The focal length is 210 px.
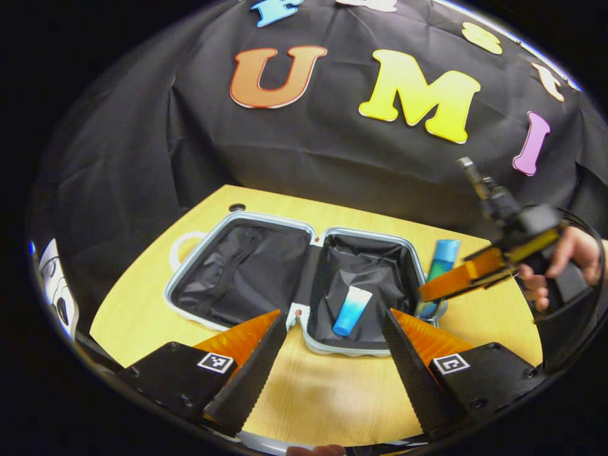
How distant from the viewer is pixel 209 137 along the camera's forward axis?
0.598 m

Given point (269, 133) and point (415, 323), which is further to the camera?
point (269, 133)

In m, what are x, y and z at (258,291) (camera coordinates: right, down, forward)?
(-0.080, 0.117, 0.315)

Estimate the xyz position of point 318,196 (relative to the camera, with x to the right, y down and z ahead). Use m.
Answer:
(0.047, -0.120, 0.655)

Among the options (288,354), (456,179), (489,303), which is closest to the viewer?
(288,354)

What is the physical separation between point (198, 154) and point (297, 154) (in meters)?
0.399

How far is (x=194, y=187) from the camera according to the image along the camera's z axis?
2.371 feet

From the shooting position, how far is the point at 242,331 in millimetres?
108

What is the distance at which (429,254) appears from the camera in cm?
49.9

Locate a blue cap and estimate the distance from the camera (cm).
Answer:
(351, 309), 30.6 cm

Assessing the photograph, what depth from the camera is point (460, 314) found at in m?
0.317

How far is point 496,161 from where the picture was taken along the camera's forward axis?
38.9 cm

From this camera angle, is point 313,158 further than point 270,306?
Yes

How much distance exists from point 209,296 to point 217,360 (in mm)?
261

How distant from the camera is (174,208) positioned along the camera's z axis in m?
0.697

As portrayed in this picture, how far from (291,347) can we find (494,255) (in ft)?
1.047

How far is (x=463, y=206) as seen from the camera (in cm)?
53.0

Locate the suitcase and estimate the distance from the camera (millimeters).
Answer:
(189,266), 314 millimeters

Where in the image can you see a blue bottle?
[441,262]

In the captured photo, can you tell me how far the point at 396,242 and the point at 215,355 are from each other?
1.484 feet
